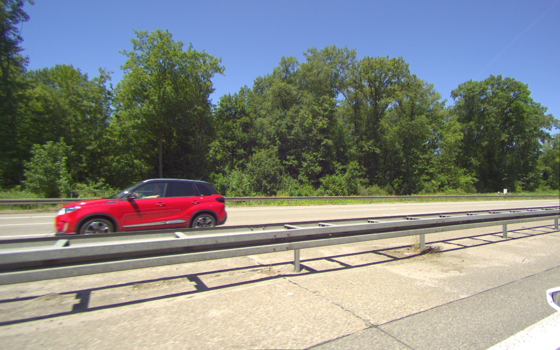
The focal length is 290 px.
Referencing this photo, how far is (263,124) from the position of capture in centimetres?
5178

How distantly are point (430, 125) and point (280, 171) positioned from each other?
3785cm

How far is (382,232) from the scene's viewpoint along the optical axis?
538cm

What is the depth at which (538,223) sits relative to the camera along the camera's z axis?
11.4m

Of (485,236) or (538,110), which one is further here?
(538,110)

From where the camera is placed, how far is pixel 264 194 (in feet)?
29.5

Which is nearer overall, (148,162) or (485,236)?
(485,236)

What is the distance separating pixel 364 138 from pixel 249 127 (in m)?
23.4

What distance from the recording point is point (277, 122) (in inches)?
1910

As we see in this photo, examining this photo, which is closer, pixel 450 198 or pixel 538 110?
pixel 450 198

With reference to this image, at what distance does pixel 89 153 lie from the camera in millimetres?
36526

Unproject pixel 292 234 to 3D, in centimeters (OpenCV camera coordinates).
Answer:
(17, 83, 436)

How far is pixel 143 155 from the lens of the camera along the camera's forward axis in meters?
42.5

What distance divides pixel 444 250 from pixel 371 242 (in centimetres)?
161

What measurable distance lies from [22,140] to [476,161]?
275ft

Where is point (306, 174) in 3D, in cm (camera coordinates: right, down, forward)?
(412, -40, 4771)

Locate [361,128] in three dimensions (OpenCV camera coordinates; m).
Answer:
(16.72, -9.85, 60.63)

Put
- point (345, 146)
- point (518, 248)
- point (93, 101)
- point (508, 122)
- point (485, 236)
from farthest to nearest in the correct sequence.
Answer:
point (508, 122), point (345, 146), point (93, 101), point (485, 236), point (518, 248)

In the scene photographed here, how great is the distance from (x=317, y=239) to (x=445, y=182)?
7043cm

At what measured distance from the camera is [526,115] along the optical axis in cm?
6402

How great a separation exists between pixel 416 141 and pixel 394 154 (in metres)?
4.70

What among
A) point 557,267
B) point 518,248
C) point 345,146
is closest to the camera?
point 557,267

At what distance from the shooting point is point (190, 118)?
159ft
